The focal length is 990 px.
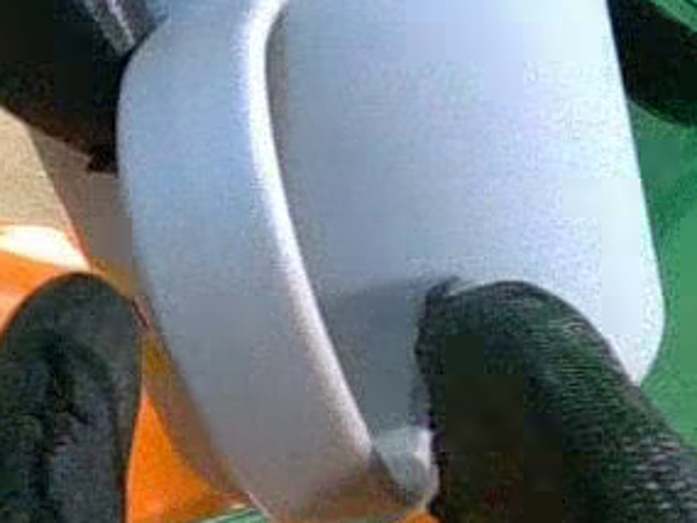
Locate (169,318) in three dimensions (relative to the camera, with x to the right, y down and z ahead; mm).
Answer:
(-15, 5, 80)

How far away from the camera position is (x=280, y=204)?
0.079 meters

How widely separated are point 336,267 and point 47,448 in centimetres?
3.9

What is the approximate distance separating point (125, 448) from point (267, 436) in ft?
0.041

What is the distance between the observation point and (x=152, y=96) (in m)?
0.083

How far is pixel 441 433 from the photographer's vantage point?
92mm

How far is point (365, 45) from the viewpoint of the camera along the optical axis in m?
0.098

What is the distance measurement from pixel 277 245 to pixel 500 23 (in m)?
0.041

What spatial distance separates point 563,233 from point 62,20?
59mm

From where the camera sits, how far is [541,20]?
10.8cm

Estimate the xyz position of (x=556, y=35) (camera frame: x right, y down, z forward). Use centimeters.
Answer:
(2.2, -2.4, 11.0)

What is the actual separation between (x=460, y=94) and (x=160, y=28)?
0.105 feet

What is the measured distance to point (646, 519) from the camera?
66 mm

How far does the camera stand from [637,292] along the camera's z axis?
0.130 metres

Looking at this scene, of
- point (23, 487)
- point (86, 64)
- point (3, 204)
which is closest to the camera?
point (23, 487)

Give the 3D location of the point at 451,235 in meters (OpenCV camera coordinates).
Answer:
(0.010, -0.003, 0.103)

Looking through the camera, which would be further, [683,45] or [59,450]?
[683,45]

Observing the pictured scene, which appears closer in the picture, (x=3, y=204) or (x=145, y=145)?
(x=145, y=145)

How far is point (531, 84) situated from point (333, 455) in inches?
1.88

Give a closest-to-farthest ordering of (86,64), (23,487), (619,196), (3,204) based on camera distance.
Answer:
(23,487) → (86,64) → (619,196) → (3,204)

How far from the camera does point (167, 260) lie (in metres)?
0.079

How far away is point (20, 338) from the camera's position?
0.085 meters
